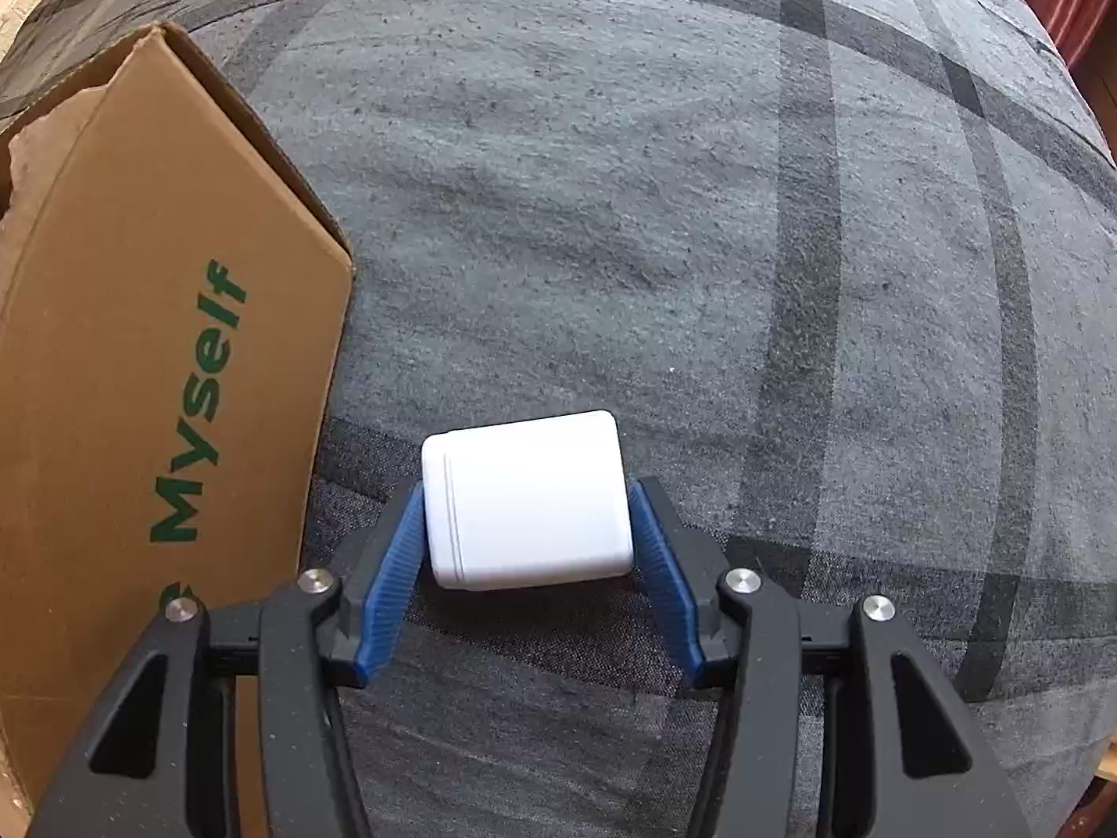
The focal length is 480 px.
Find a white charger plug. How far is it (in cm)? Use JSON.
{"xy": [524, 500], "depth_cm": 10.9}
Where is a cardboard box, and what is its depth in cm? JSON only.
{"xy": [155, 310], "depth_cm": 7.5}
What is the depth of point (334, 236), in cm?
14.6
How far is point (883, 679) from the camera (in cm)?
4.5
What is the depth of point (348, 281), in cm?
15.4
